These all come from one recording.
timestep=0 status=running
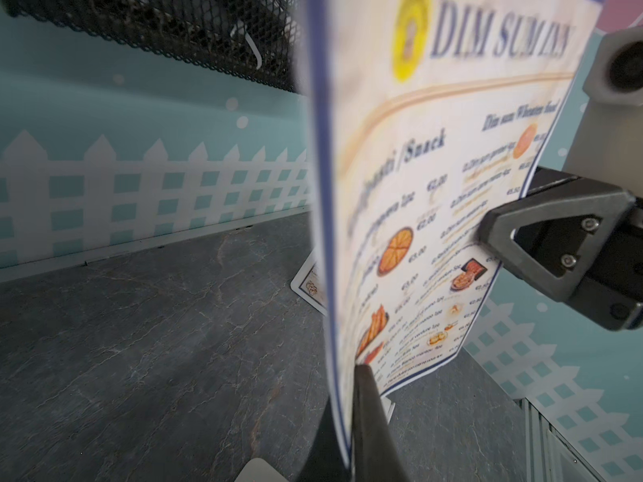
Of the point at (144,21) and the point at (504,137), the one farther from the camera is the point at (144,21).
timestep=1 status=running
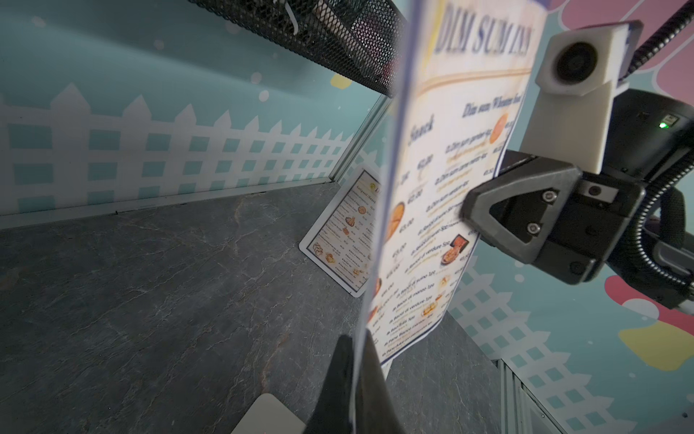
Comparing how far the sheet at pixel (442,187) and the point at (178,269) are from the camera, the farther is the point at (178,269).
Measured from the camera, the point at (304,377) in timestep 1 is 14.0 in away.
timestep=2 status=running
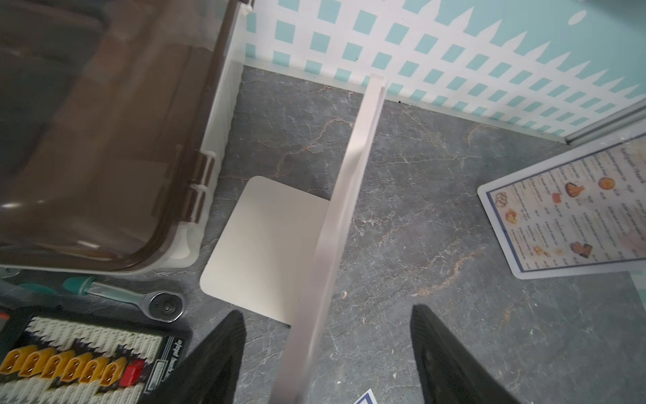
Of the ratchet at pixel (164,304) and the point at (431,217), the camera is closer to the ratchet at pixel (164,304).
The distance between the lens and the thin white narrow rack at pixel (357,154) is 4.7 in.
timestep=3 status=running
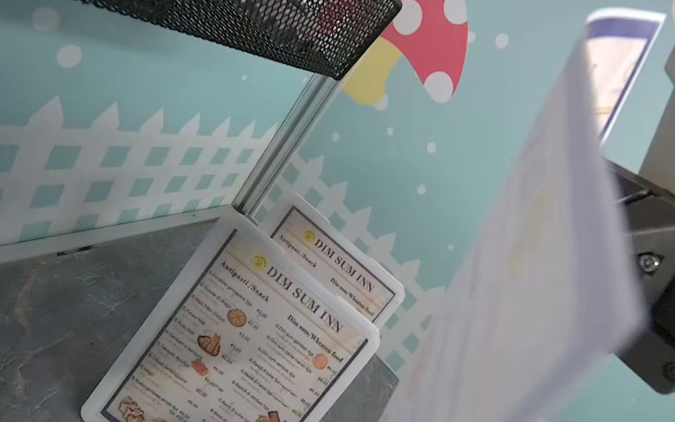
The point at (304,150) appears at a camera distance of 31.9 in.
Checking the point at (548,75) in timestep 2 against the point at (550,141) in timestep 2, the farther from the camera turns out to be the point at (550,141) in timestep 2.
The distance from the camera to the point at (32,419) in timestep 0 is 11.0 in.
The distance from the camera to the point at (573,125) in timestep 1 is 6.4 in.
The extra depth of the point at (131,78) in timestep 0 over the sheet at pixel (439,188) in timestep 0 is 9.2 in.
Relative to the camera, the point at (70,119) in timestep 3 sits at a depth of 18.5 in.
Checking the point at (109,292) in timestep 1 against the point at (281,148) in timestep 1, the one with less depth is the point at (109,292) in timestep 1.
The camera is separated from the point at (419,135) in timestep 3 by 28.3 in.
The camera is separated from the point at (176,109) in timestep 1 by 14.0 in.
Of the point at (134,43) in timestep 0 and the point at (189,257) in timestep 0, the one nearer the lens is the point at (134,43) in timestep 0.
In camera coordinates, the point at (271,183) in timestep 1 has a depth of 25.5 in.
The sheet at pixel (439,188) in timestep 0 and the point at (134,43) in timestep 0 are 6.8 in apart.
